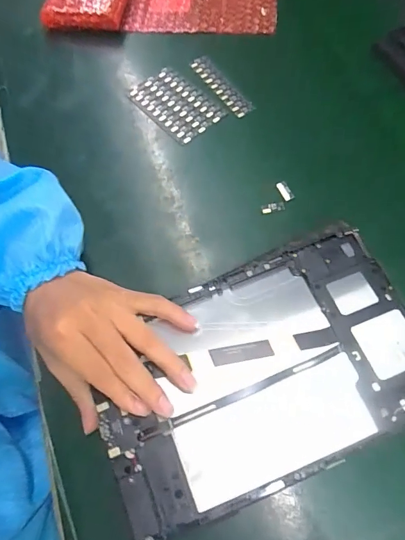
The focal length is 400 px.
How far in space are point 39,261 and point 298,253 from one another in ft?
0.670

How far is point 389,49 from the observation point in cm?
45.6

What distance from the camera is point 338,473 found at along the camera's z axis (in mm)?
293

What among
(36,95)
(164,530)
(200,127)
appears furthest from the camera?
(36,95)

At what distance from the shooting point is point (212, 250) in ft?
1.208

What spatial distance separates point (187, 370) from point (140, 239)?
5.58 inches

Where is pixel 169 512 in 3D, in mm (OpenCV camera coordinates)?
(-21, 153, 251)

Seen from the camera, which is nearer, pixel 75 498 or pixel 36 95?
pixel 75 498

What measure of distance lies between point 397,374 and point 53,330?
0.240 metres

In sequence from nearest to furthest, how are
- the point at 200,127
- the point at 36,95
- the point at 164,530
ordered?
the point at 164,530 < the point at 200,127 < the point at 36,95

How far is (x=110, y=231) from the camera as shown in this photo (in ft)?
1.220

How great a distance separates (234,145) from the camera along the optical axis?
16.29 inches

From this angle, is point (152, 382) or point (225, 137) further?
point (225, 137)

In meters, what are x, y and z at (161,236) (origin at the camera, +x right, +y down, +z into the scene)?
(-0.039, -0.031, 0.372)

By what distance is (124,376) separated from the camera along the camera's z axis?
26.9 centimetres

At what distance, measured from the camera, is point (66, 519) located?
0.913 feet

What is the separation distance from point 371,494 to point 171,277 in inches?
9.02

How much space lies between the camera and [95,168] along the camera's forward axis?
1.349ft

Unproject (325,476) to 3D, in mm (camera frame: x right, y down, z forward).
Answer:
(90, 152, 294)

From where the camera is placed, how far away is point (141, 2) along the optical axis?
50.0cm

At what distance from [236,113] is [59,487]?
1.241 ft

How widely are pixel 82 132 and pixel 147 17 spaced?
0.616 feet

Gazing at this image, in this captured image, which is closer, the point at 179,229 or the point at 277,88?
the point at 179,229
